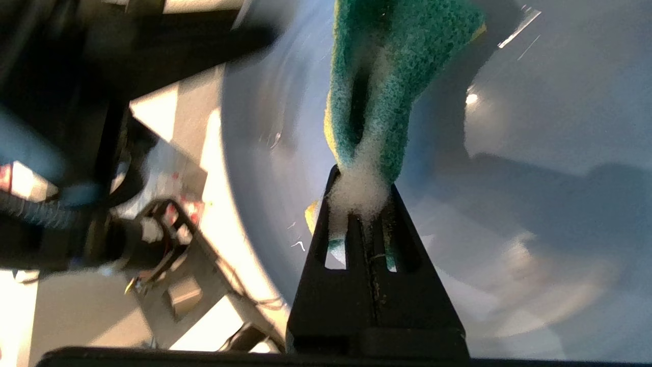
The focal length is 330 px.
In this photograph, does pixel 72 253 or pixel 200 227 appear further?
pixel 200 227

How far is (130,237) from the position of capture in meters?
0.479

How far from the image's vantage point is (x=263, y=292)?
49.3 centimetres

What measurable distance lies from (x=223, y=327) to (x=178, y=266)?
133 millimetres

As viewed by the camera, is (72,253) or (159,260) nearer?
(72,253)

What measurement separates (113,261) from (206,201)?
0.506 feet

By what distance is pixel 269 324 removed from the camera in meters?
0.484

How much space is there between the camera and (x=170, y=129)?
53.0 centimetres

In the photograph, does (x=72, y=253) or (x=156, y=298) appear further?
(x=156, y=298)

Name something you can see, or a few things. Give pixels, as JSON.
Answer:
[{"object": "sponge", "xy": [387, 82]}]

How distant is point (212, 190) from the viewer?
53.0 cm

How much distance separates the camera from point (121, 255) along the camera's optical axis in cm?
46.8

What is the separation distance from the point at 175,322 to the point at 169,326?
0.013 metres

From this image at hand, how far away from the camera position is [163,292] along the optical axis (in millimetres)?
541

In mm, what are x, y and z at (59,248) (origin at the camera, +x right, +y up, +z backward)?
(-308, -74, -378)

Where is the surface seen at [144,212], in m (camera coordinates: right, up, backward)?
(-0.312, -0.050, -0.566)

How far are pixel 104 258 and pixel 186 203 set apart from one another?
0.165 m

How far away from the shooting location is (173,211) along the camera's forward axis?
57.5 centimetres
